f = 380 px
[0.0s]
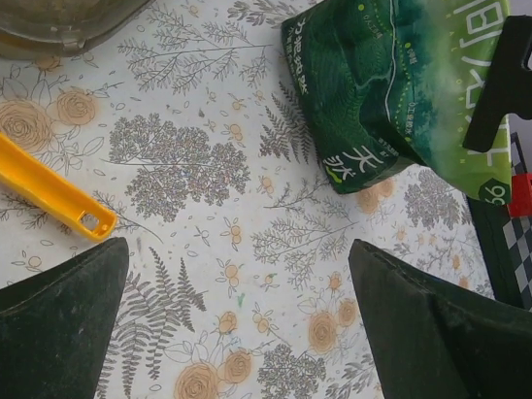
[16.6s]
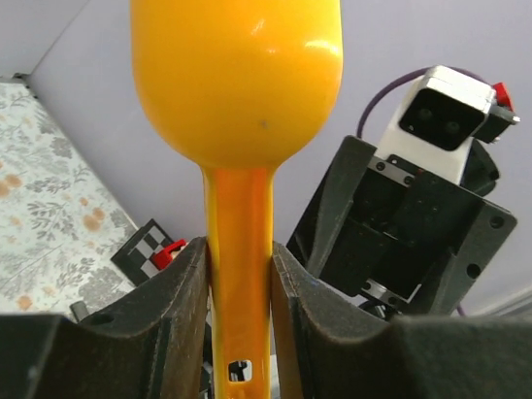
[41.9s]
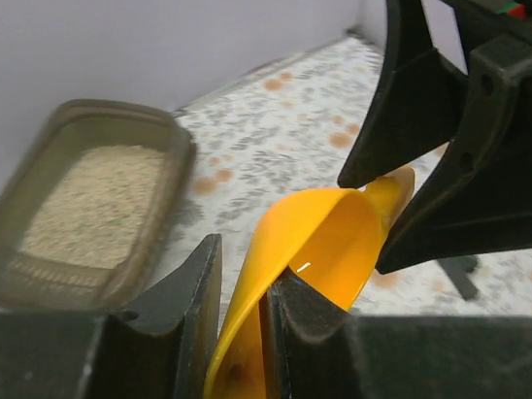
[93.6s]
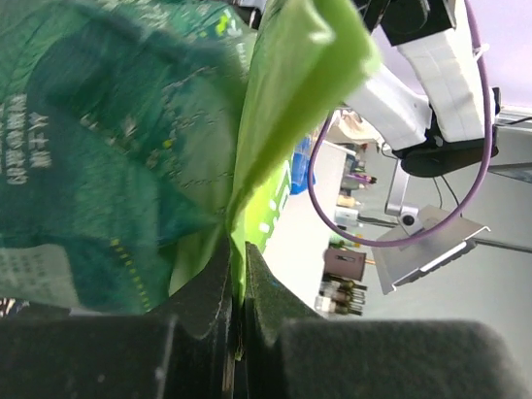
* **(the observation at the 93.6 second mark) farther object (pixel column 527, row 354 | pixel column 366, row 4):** Pixel column 527, row 354
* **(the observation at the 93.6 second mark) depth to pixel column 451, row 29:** 14.0 in
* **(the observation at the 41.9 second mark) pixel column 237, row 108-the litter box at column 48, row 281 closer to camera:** The litter box at column 48, row 281
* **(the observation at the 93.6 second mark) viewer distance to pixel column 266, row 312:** 3.0 in
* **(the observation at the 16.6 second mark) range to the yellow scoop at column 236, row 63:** 3.4 in
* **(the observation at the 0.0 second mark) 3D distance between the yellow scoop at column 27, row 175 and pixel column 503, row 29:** 13.9 in
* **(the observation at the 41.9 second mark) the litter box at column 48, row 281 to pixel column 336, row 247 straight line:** 16.8 in
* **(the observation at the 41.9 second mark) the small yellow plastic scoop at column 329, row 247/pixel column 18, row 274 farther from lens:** Pixel column 18, row 274
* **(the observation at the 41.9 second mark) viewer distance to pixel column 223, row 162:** 26.8 in
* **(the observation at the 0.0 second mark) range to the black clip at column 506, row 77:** 11.7 in
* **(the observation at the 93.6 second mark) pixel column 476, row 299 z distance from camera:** 130.2 in
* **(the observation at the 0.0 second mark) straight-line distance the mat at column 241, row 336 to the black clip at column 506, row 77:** 11.7 in
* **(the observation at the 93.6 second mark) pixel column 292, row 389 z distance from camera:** 1.2 in
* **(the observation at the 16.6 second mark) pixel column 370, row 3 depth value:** 27.6 in
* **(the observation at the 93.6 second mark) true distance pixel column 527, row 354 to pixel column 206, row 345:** 158.2 in
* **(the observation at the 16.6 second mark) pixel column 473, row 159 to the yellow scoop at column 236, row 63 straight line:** 11.0 in
